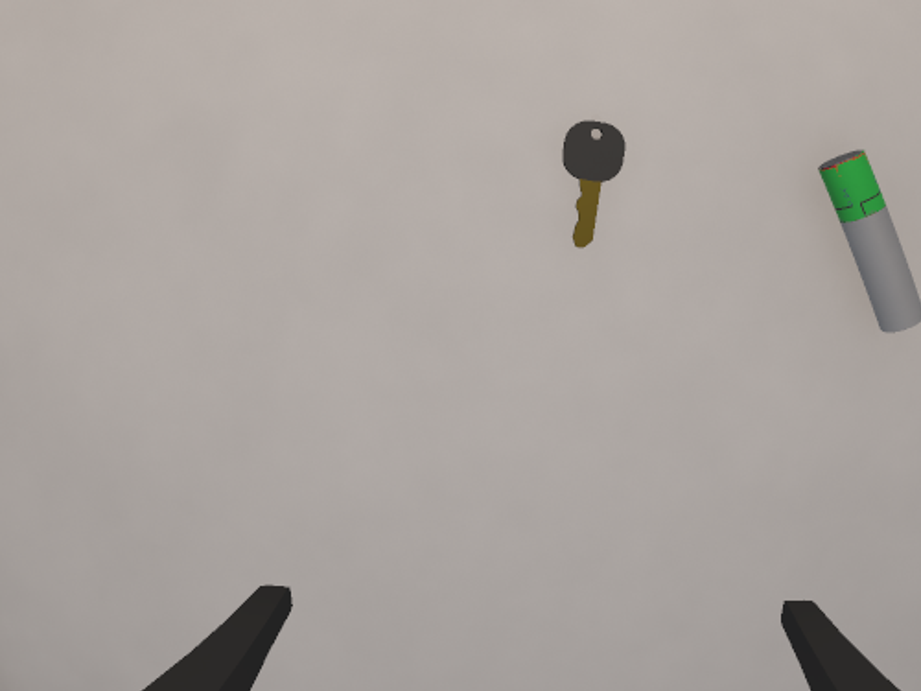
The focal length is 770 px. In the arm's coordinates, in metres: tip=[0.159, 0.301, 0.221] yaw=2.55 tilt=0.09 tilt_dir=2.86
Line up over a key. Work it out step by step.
Key: pixel (592, 170)
Spot straight below the gripper: (511, 432)
Gap right in the image: about 0.026 m
Gap up in the image: about 0.092 m
Image right, in the arm's axes = (cos(yaw), sin(yaw)) = (cos(2.55), sin(2.55)) = (-0.830, 0.558)
Image up, in the arm's axes = (-sin(yaw), cos(yaw)) = (-0.558, -0.830)
Move = gap right * image right + gap up * image up = 0.026 * (-0.830, 0.558) + 0.092 * (-0.558, -0.830) = (-0.073, -0.062) m
Goal = tip + move = (0.159, 0.301) + (-0.073, -0.062) = (0.086, 0.239) m
Distance to move = sqrt((-0.073)^2 + (-0.062)^2) = 0.096 m
Already lined up (within 0.02 m)? 0.096 >= 0.02, so no
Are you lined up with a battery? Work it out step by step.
Battery: pixel (872, 240)
Spot straight below the gripper: (511, 432)
Gap right in the image: about 0.123 m
Gap up in the image: about 0.074 m
Image right, in the arm's axes = (cos(yaw), sin(yaw)) = (cos(2.55), sin(2.55)) = (-0.830, 0.558)
Image up, in the arm's axes = (-sin(yaw), cos(yaw)) = (-0.558, -0.830)
Move = gap right * image right + gap up * image up = 0.123 * (-0.830, 0.558) + 0.074 * (-0.558, -0.830) = (-0.143, 0.007) m
Goal = tip + move = (0.159, 0.301) + (-0.143, 0.007) = (0.016, 0.308) m
Distance to move = sqrt((-0.143)^2 + 0.007^2) = 0.143 m
Lined up (within 0.02 m)? 0.143 >= 0.02, so no
